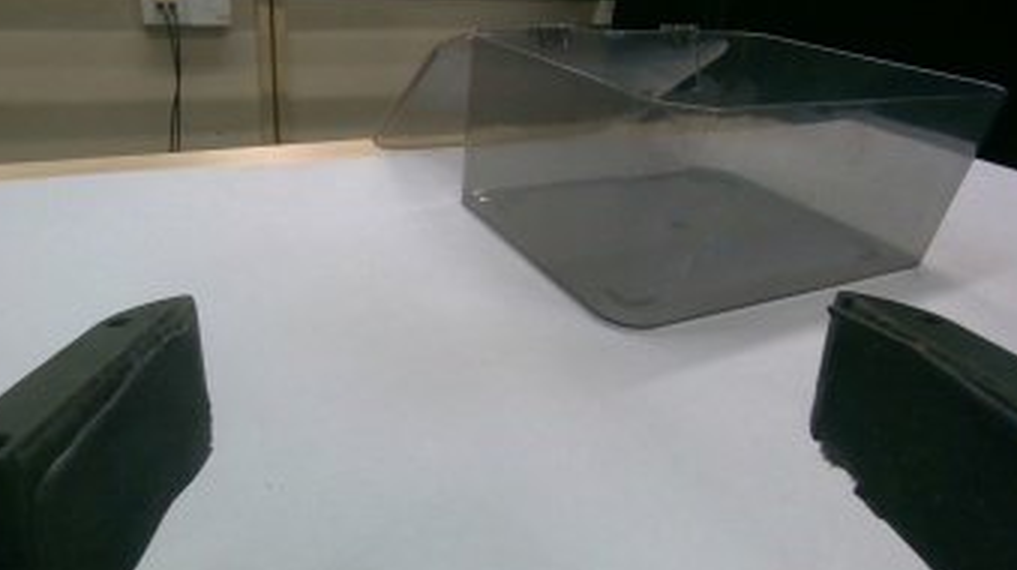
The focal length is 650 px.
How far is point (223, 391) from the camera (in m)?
0.228
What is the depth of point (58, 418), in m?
0.061
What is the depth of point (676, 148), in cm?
24.2
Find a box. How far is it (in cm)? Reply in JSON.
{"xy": [715, 169], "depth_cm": 25.2}
